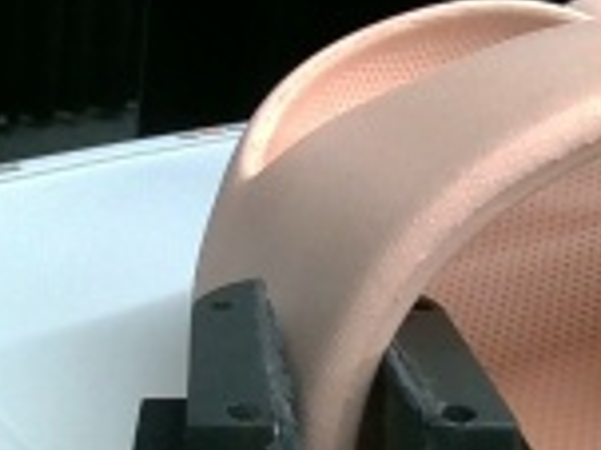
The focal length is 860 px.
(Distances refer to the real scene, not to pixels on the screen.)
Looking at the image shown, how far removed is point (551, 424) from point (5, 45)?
2222 mm

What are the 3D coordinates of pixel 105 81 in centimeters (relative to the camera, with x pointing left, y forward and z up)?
(55.9, 245.9, 40.6)

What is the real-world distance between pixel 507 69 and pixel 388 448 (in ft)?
0.170

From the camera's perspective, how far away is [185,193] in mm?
300

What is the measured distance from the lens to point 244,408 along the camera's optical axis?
80mm

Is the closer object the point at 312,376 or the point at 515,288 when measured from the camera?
the point at 312,376

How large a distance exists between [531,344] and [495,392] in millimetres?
123

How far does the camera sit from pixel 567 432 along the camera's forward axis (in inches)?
7.32

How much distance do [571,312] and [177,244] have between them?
119mm

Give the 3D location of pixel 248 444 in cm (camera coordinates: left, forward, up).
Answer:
(0.5, 7.7, -2.0)

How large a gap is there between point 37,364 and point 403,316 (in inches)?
5.15

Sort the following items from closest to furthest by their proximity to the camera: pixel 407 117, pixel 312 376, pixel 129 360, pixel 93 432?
pixel 312 376 → pixel 407 117 → pixel 93 432 → pixel 129 360

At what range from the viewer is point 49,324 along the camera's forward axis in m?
0.212

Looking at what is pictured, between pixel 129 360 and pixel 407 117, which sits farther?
pixel 129 360

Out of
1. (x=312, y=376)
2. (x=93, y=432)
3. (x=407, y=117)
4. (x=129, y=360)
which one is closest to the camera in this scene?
(x=312, y=376)

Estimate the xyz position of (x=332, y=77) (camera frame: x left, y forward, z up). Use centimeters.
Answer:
(-0.6, 18.6, 3.1)

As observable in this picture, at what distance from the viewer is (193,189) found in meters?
0.303

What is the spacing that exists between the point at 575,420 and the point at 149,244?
133 millimetres

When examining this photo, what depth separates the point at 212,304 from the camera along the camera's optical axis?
104 mm

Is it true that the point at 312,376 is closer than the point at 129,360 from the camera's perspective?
Yes

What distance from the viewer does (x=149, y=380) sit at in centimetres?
20.0

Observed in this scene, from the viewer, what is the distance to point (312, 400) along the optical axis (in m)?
0.089

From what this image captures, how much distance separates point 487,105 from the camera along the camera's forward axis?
0.100m
